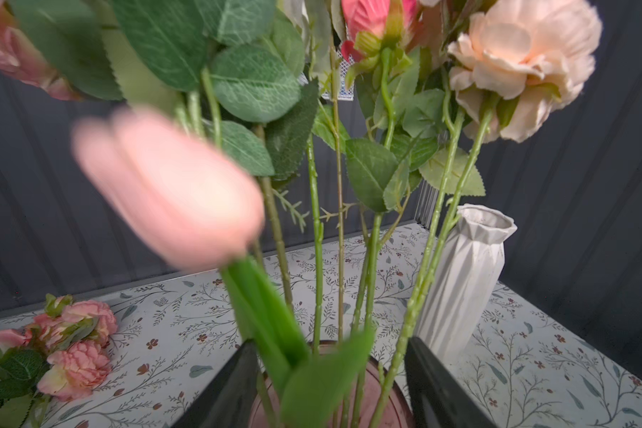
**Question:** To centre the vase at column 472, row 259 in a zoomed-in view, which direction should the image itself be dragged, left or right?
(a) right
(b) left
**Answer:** (b)

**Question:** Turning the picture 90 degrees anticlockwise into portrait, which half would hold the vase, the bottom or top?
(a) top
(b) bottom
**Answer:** (a)

